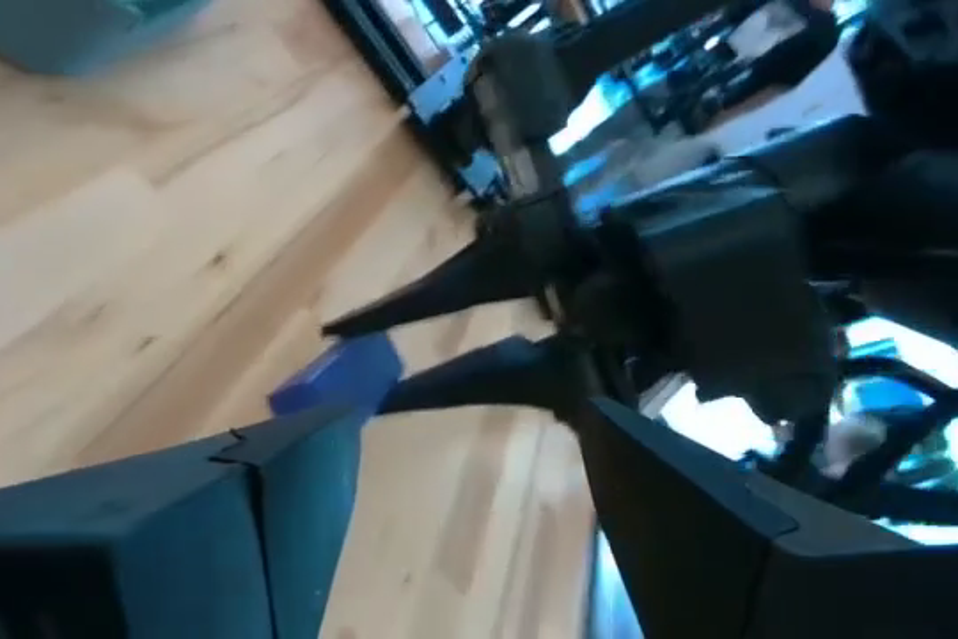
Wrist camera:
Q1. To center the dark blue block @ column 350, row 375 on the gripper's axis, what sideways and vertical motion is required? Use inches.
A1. The sideways and vertical offset from the gripper's axis to the dark blue block @ column 350, row 375 is 1.3 inches to the left and 1.1 inches down.

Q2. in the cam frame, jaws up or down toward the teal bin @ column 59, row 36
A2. That's a move up.

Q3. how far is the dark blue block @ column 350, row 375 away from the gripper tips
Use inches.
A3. Around 3.7 inches to the dark blue block @ column 350, row 375.

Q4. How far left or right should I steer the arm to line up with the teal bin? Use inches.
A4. Estimate: 7.2 inches to the left.

